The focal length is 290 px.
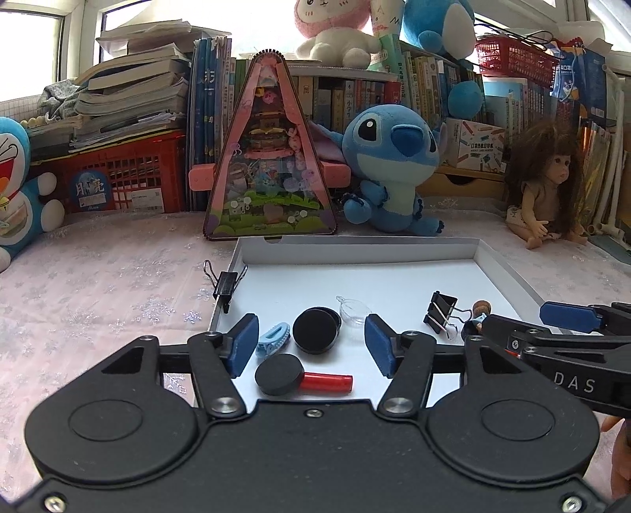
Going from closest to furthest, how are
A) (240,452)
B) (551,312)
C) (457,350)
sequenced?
(240,452) < (457,350) < (551,312)

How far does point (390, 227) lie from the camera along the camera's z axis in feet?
1.337

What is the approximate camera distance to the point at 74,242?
0.343m

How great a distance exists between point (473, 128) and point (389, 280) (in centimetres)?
38.6

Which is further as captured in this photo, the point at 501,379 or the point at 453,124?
the point at 453,124

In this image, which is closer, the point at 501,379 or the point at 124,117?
the point at 501,379

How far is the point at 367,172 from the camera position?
395 millimetres

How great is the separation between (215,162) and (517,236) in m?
0.543

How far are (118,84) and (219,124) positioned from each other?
19.0 centimetres

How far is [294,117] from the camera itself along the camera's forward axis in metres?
0.332

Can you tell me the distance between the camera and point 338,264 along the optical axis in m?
0.335

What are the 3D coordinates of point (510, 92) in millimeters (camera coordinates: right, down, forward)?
(436, -347, 473)

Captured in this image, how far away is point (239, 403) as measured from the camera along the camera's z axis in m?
0.060

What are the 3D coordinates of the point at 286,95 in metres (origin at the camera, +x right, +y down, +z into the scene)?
(-0.032, -0.184, 0.318)

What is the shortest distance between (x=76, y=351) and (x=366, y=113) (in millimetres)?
446

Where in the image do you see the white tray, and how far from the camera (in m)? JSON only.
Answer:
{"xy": [508, 272], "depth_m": 0.284}

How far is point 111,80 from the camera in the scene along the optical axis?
32.4 centimetres

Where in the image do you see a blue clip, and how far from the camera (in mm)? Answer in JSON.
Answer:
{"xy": [272, 338], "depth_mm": 211}

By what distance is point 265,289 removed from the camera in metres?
0.286
